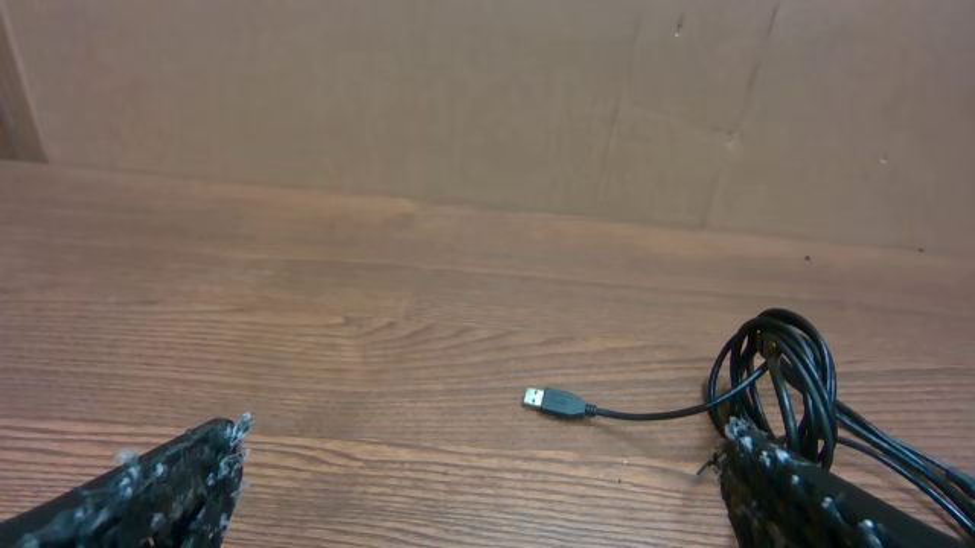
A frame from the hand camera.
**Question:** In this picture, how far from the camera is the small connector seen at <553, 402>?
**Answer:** 0.330 m

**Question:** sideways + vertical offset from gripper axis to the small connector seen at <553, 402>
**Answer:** right 0.044 m; down 0.149 m

